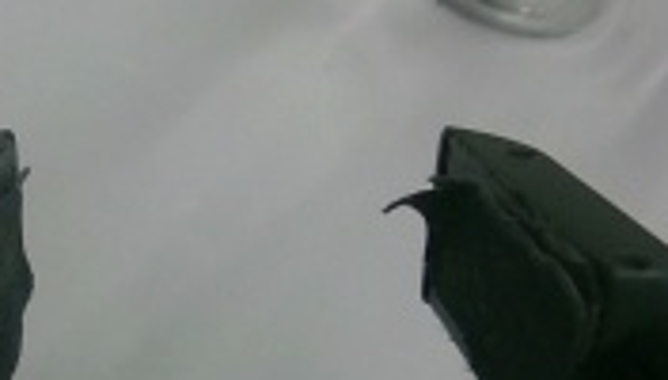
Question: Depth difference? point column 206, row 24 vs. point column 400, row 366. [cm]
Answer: 3.7

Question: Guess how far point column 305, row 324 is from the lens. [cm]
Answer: 19.8

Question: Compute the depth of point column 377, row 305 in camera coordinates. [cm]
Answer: 20.8

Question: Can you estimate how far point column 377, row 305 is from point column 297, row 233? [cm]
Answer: 2.6

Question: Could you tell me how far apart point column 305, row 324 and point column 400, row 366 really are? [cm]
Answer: 2.4

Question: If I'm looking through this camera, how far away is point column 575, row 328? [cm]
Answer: 8.1

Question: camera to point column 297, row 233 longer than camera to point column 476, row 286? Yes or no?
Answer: Yes.

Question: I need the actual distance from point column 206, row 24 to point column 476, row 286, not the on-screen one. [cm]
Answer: 15.9

